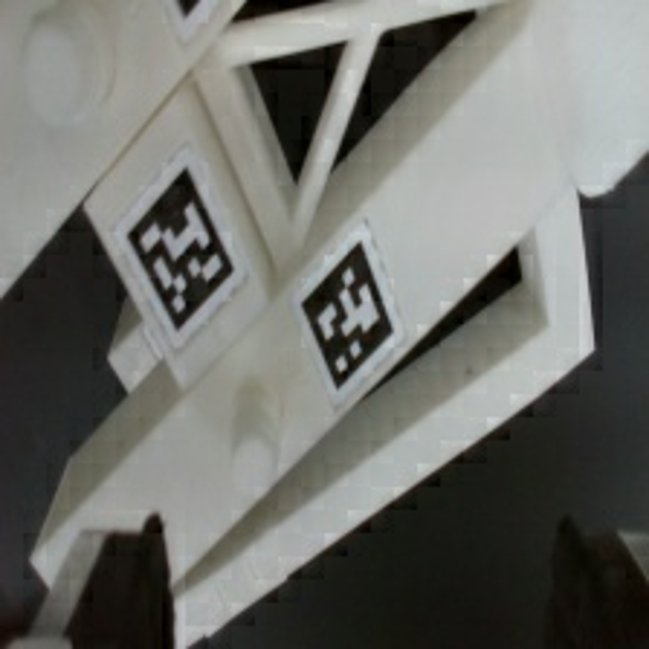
Camera distance of the spot at pixel (334, 517)?

24.7 centimetres

Estimate depth: the spot at pixel (291, 383).

13.9 centimetres

How much distance separates the camera from the spot at pixel (601, 73)?

12.3 centimetres

Q: distance between the spot at pixel (551, 195) and the spot at pixel (334, 517)?

15.3 centimetres

Camera-to-spot at pixel (551, 195) range?

13.1 centimetres

Give me the range from the camera to the spot at pixel (363, 352).

13.9 centimetres

Find the distance between the spot at pixel (343, 447) and the camera.

25.1 centimetres

Guess how far the spot at pixel (239, 436) is from the lens.

12.7 centimetres

